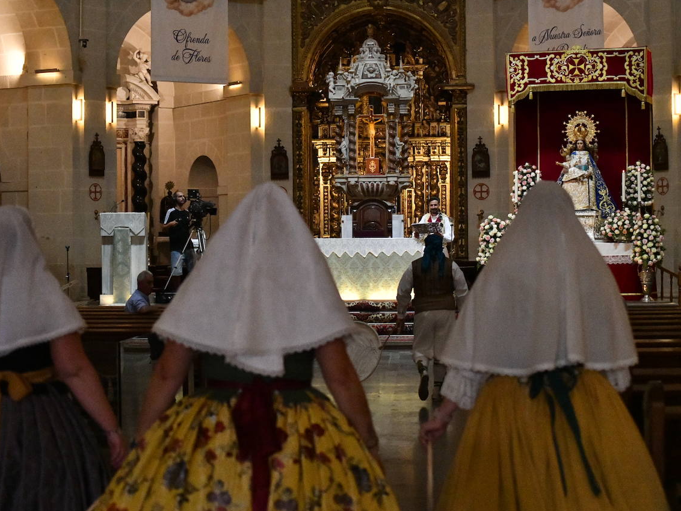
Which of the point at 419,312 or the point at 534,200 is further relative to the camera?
the point at 419,312

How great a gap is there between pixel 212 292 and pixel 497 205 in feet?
50.5

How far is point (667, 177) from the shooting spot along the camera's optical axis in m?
17.2

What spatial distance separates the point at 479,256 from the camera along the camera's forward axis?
14.3m

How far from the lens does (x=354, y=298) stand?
46.7 ft

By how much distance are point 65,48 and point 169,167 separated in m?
3.87

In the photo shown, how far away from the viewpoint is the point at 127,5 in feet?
58.4

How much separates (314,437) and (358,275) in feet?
37.1

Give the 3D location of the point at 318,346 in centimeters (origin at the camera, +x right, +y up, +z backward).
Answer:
(-7, -27, -295)

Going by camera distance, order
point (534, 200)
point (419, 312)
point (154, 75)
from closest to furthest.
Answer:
point (534, 200) → point (419, 312) → point (154, 75)

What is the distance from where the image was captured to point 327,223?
18.7 metres

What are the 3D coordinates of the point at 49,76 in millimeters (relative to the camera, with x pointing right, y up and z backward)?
(-5114, 3152, -17319)

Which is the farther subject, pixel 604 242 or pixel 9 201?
pixel 9 201

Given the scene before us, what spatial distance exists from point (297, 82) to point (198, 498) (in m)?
16.0

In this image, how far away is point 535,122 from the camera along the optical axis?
1655cm

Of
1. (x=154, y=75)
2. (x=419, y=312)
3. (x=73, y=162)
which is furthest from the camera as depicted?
(x=73, y=162)

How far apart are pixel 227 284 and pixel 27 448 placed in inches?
41.3

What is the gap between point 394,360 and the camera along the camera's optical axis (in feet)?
37.9

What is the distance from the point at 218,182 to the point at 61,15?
14.6 ft

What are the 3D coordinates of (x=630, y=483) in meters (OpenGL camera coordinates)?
(0.99, -0.78, -3.39)

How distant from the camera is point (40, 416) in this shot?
3.48 meters

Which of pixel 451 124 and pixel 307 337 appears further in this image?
pixel 451 124

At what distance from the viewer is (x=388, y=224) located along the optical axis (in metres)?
16.5
